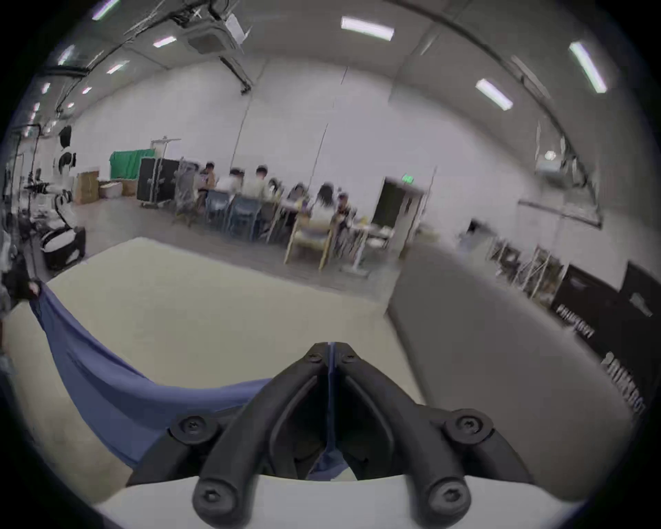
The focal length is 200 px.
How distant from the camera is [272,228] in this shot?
3307 mm

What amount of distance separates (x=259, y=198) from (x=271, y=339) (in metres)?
2.572

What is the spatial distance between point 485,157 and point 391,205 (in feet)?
14.274

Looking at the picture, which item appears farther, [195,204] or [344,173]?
[344,173]

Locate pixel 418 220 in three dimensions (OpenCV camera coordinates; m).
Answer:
(2.829, -1.415, 5.810)

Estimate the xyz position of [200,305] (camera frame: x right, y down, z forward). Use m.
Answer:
(-0.602, 0.187, 0.772)

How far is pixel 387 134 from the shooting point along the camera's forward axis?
16.046 ft

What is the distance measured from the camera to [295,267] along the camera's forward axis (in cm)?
300.4

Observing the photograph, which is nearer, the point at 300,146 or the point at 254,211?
the point at 254,211

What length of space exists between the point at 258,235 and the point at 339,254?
1.717m

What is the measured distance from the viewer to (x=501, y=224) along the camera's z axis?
5.915 m

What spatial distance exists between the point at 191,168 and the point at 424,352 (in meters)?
4.049

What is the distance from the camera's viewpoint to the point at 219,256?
2444 mm

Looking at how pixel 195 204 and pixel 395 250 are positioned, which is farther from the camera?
pixel 395 250

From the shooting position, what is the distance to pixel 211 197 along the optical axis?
280.9cm

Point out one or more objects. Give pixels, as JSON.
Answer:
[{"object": "shirt", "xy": [107, 379]}]

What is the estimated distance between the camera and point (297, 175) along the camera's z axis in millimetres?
5226

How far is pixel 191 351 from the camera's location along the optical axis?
53.2 cm
